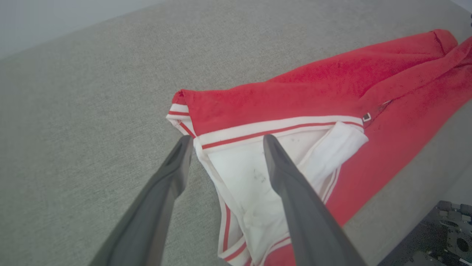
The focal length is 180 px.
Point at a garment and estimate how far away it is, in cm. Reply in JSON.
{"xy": [313, 88], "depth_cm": 21.6}
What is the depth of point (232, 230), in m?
0.15
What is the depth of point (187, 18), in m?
0.30
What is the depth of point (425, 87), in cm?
22.7
